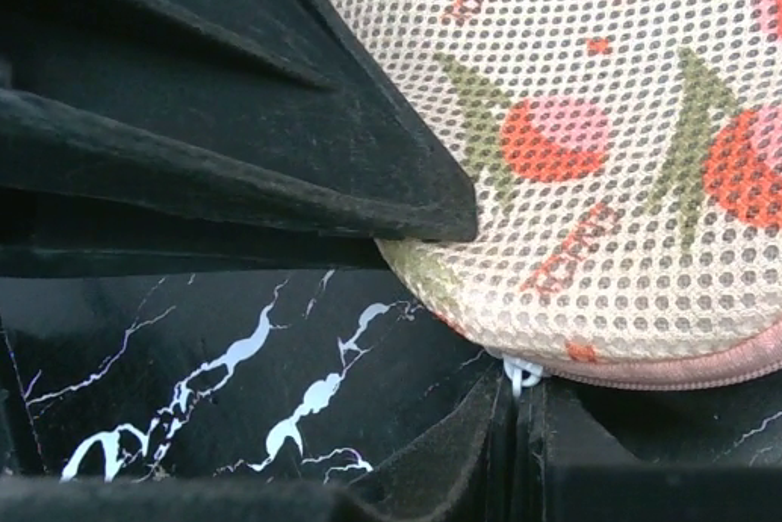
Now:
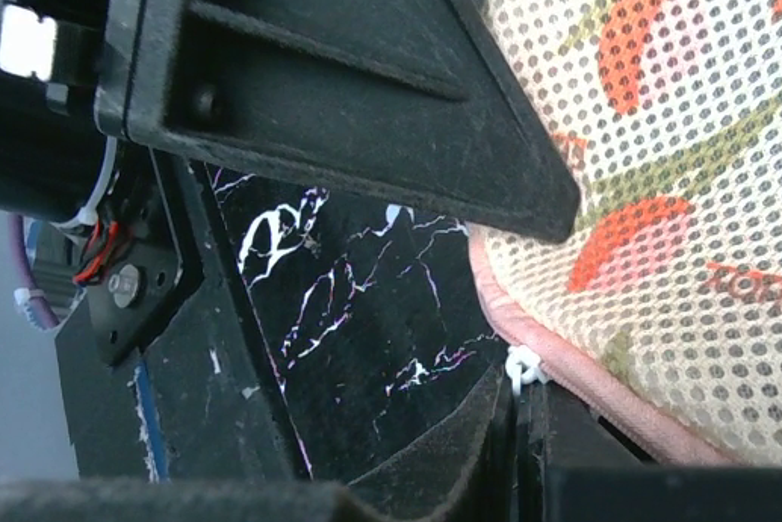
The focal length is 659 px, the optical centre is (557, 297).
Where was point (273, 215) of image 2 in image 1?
[109, 438]
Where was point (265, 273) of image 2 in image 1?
hidden
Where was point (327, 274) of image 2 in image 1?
hidden
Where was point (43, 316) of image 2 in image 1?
out of view
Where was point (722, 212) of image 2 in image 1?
hidden
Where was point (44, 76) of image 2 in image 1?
out of view
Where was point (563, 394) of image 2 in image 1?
on the gripper
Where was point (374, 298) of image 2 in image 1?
out of view
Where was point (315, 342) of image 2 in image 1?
out of view
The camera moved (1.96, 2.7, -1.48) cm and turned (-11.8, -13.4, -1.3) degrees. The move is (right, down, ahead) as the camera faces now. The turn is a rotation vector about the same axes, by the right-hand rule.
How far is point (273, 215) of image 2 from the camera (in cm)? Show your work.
Match in image 1: (109, 438)
Lens distortion: small
With the camera's turn undone = (109, 438) rotated by (11.8, 13.4, 1.3) degrees = (312, 284)
Disparity in y = 284 - 215 = 69 px
Pixels from centre = 284 - 297 = -13 px
Depth = (focal length * move down - pixels from centre * move ahead) / disparity = (659 * 2.7 - (-13) * (-1.48)) / 69 = (1779.3 - 19.24) / 69 = 1760.06 / 69 = 25.5 cm
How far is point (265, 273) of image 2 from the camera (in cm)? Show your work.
Match in image 1: hidden, so can't triangulate
Depth by eye ≈ 24.4 cm
